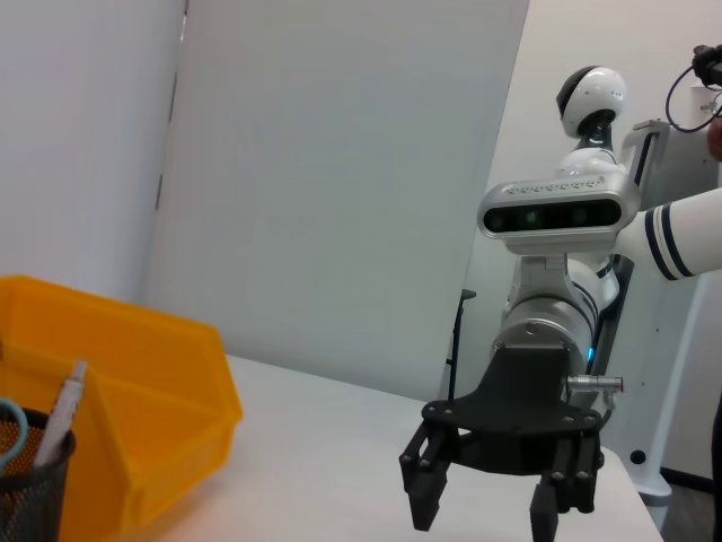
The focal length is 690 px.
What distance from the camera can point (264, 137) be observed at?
32.74 inches

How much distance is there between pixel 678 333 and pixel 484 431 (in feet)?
5.724

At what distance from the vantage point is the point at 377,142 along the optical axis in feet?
2.664

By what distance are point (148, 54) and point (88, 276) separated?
0.245 metres

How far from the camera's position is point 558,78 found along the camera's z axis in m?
2.670

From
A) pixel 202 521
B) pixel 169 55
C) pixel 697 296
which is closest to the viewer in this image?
pixel 202 521

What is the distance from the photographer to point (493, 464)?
0.406 m

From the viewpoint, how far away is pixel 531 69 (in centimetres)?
267.7

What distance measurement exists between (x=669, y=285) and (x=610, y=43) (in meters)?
1.157

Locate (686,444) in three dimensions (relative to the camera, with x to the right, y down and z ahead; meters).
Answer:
(1.296, 0.665, 2.703)

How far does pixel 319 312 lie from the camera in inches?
33.52

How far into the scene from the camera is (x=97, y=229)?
71.9 cm

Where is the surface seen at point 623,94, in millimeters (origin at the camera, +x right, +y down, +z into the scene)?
(780, -519, 2006)

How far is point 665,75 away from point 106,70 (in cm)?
248.1

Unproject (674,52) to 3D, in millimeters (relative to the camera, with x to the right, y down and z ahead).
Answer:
(1208, -835, 2617)

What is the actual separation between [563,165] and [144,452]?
1.722 metres

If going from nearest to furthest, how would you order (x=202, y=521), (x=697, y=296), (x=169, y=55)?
(x=202, y=521) < (x=169, y=55) < (x=697, y=296)

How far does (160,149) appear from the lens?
82.0 cm

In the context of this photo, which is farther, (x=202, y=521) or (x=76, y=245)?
(x=76, y=245)

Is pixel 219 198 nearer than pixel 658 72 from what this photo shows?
Yes

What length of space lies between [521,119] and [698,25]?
723 millimetres

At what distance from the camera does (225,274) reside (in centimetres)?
86.1

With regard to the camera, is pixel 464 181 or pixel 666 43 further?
pixel 666 43
